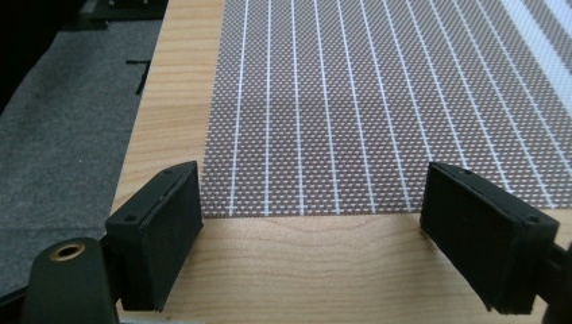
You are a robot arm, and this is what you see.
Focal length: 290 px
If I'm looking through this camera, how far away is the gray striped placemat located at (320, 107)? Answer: About 12.8cm.
